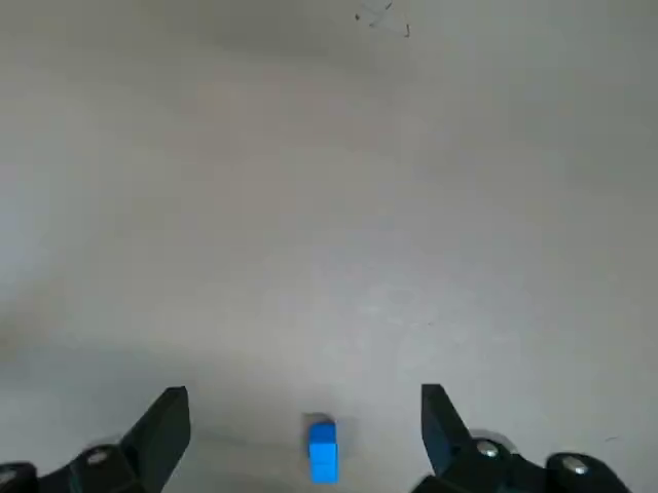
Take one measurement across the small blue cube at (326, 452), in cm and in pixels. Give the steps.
Physical span ~ 2.1 cm
Edge pixels: (308, 452), (337, 452)
Apparent span = 337 - 308 = 29 px
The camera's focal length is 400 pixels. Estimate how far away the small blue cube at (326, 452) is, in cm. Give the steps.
Depth = focal length * physical span / apparent span = 400 * 2.1 / 29 = 29.0 cm
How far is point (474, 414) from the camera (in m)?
0.306
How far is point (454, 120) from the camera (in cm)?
23.6
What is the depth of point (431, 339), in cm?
28.4
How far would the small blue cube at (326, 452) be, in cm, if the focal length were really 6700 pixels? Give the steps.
Depth = focal length * physical span / apparent span = 6700 * 2.1 / 29 = 485.2 cm
